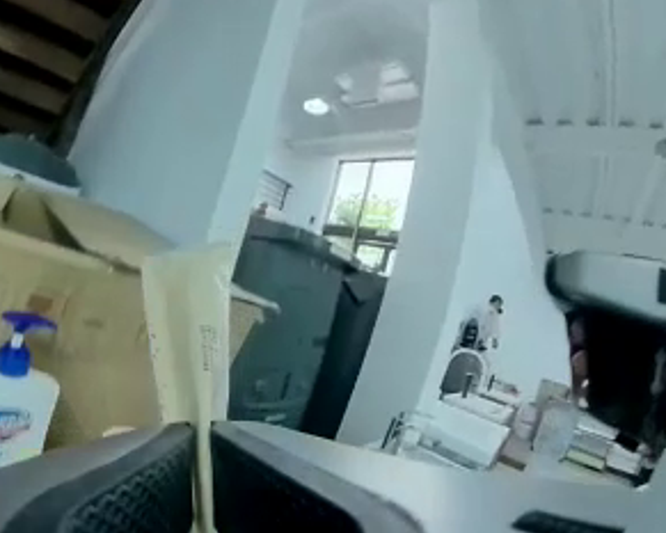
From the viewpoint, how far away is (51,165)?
874 millimetres

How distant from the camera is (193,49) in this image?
916 millimetres

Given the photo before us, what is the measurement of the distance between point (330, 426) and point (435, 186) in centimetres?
101.3

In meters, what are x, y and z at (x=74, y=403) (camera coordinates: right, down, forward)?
(-0.272, 0.161, 0.293)

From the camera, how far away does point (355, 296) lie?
154.4 centimetres

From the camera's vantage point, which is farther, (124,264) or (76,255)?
(124,264)

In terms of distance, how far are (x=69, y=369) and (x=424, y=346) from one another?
1150mm

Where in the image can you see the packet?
(191, 367)

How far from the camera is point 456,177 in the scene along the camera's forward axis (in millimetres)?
1334

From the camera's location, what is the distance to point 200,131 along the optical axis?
77.6 centimetres

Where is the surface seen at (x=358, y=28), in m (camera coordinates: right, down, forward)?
(0.521, -3.003, 4.128)

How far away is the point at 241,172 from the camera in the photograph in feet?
2.317

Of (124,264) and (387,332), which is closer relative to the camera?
(124,264)

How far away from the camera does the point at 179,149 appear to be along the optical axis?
0.810m

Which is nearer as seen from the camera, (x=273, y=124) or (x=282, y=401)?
(x=273, y=124)

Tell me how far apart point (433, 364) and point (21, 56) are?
2263 millimetres

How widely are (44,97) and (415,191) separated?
1926 millimetres

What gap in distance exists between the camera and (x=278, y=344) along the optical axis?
1025 millimetres
